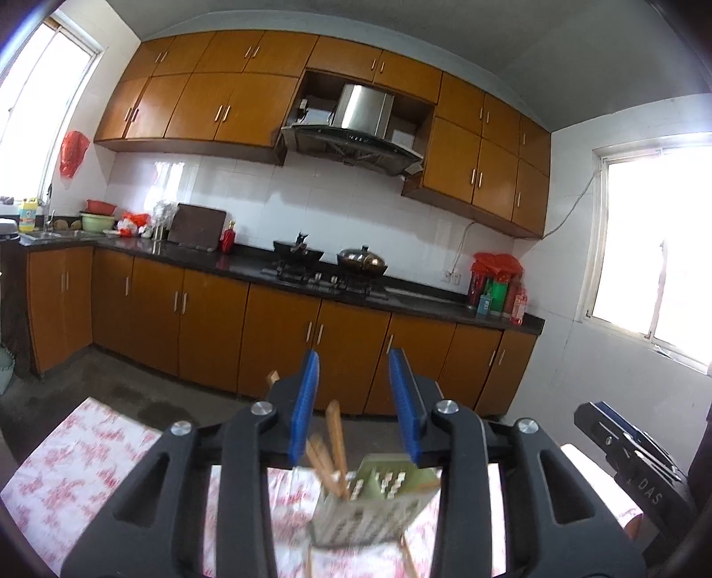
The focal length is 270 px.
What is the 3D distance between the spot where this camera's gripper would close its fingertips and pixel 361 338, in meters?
1.343

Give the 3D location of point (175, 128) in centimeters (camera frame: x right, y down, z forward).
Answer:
(-116.4, -105.4, 125.9)

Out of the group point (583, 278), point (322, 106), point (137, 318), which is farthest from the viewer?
point (322, 106)

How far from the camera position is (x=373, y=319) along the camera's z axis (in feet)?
4.743

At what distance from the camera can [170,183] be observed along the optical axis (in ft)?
5.425

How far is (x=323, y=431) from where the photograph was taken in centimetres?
137.6

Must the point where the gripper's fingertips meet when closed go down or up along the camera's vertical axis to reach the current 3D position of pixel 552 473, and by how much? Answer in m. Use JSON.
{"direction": "down", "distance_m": 0.017}

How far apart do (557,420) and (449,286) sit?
133.7 cm

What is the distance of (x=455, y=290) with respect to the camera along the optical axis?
2102 mm

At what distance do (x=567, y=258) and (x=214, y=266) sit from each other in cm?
226.0

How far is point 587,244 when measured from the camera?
1.316m

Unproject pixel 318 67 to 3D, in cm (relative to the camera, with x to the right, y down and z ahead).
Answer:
(-23.5, -144.8, 132.8)

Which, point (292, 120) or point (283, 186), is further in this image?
point (283, 186)

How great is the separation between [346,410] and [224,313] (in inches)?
35.39

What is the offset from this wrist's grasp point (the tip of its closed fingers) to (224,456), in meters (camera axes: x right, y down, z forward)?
(-0.034, 0.009, -0.074)

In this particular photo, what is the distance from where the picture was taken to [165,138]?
1265mm

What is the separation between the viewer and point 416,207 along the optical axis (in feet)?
6.439

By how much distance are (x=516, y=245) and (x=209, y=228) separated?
97.49 inches

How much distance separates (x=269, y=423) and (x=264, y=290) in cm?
133.3

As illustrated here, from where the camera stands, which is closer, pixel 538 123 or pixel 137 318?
pixel 137 318

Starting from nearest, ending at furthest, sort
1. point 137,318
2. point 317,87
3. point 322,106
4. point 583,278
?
point 137,318 < point 583,278 < point 317,87 < point 322,106

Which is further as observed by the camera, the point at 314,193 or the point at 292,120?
the point at 314,193

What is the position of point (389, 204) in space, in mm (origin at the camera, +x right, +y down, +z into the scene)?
(253, -630, 1928)

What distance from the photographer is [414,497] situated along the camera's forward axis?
0.757 ft

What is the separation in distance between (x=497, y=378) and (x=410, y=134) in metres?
1.919

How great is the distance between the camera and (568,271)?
4.837ft

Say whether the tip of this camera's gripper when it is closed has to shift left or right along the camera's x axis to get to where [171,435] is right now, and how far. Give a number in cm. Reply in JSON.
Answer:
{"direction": "left", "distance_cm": 5.5}
